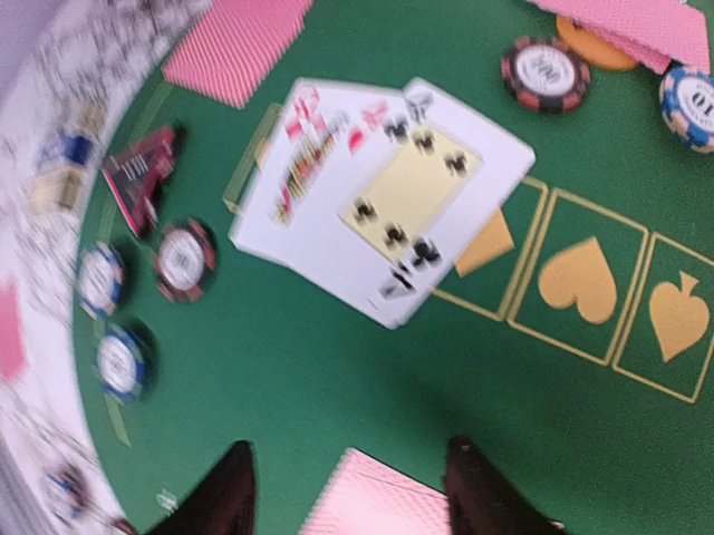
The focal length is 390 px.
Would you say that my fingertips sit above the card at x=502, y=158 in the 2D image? no
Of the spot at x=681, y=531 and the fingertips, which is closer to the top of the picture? the fingertips
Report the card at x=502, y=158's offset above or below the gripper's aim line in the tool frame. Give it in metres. 0.064 m up
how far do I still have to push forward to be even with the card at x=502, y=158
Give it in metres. 0.084 m
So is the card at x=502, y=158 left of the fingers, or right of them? right
